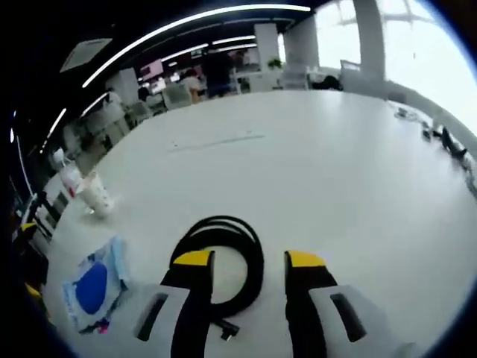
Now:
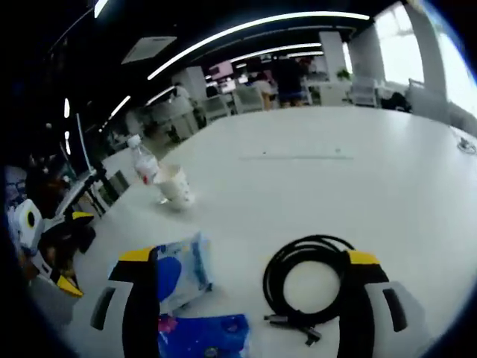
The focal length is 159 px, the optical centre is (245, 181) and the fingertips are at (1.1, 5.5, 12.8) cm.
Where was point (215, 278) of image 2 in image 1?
[132, 276]
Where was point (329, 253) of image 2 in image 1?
[232, 236]
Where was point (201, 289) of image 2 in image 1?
[118, 289]
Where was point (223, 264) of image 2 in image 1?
[139, 262]
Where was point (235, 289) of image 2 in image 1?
[148, 283]
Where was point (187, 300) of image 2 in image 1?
[113, 301]
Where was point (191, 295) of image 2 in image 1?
[113, 297]
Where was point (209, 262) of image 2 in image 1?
[125, 262]
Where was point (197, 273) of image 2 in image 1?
[115, 275]
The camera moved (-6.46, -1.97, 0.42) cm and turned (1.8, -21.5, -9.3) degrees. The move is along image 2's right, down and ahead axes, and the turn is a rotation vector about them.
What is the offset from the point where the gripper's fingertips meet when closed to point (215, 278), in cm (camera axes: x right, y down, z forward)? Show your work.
In image 1: (132, 276)
Lens distortion: too large to triangulate
Estimated depth ≈ 17.7 cm
Right of the camera ≈ -4.0 cm
Down from the camera ≈ 12.7 cm
Offset = (right, down, depth) - fingertips = (-4.0, 12.7, 17.7) - (1.1, 5.5, 12.8) = (-5.1, 7.2, 4.9) cm
Would closing now pinch that exact spot? no
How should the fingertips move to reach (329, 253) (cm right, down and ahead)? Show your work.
In image 1: (232, 236)
Lens distortion: too large to triangulate
Estimated depth ≈ 15.9 cm
Right of the camera ≈ 10.1 cm
Down from the camera ≈ 8.8 cm
Offset = (right, down, depth) - fingertips = (10.1, 8.8, 15.9) - (1.1, 5.5, 12.8) = (9.0, 3.3, 3.1) cm
Would closing now pinch that exact spot? no
